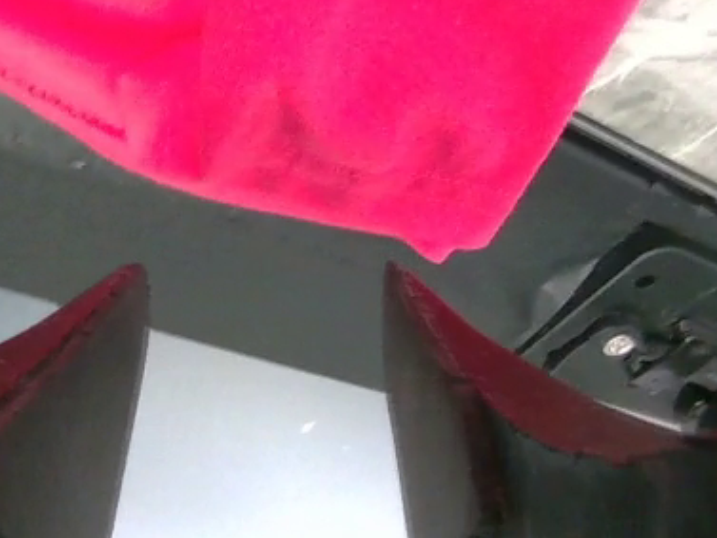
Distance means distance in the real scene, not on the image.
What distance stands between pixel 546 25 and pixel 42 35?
0.11 meters

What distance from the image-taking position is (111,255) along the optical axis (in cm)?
20.7

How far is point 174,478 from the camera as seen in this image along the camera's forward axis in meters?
0.30

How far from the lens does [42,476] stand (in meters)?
0.08

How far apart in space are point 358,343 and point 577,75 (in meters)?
0.12

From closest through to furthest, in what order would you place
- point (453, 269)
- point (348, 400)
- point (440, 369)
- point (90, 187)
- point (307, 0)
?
point (440, 369) < point (307, 0) < point (90, 187) < point (453, 269) < point (348, 400)

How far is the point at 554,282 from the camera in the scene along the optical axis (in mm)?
249

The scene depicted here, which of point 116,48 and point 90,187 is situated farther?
point 90,187

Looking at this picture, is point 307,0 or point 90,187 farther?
point 90,187

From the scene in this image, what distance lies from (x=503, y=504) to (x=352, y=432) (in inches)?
9.22

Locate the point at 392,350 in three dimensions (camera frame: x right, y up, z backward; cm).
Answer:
(0.5, -1.3, -12.6)

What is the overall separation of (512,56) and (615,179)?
0.226ft

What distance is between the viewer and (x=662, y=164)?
21.7 cm

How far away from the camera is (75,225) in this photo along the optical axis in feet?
0.65

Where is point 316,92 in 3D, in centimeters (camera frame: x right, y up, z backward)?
(-0.9, 3.7, -15.4)

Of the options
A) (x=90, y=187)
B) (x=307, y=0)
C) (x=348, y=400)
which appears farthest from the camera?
(x=348, y=400)

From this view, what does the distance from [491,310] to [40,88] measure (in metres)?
0.16

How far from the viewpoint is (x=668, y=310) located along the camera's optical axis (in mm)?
260

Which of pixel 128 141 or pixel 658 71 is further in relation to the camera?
pixel 658 71

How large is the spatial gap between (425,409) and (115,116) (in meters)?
0.10

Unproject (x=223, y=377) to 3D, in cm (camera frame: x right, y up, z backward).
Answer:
(-4.7, -3.7, -25.8)

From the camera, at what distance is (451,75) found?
164 millimetres

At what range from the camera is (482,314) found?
255 mm
